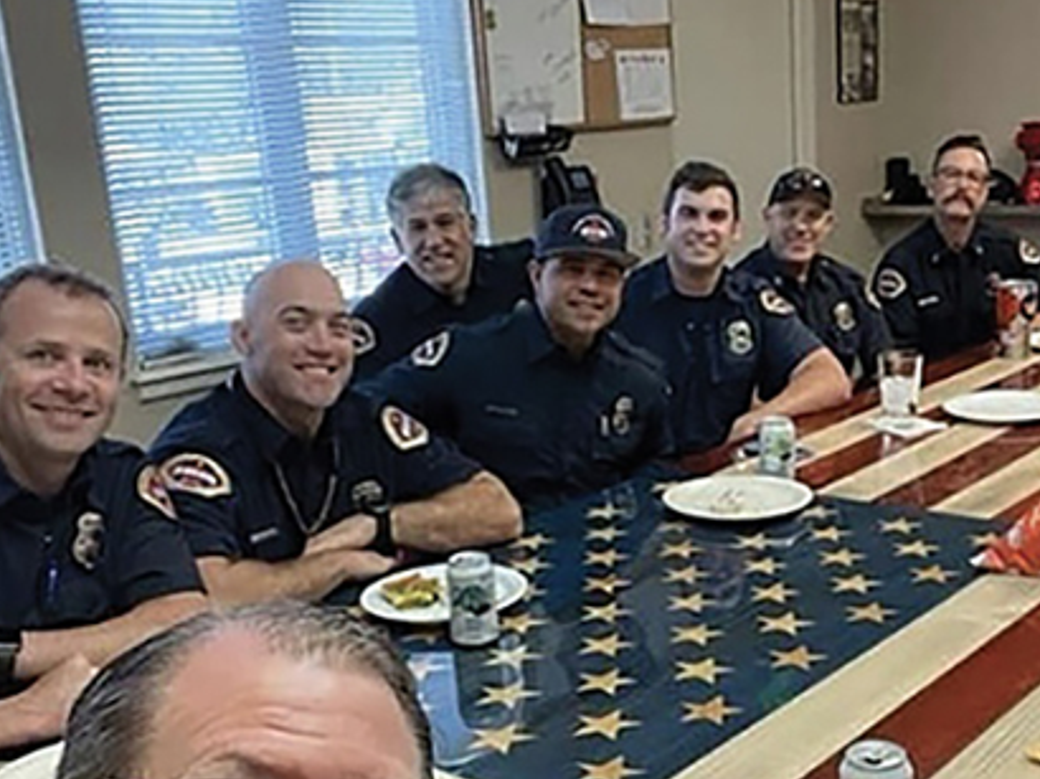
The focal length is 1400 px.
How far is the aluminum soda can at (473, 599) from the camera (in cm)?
180.0
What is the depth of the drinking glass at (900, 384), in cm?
294.1
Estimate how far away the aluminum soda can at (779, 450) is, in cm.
247.9
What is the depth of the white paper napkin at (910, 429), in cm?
282.8
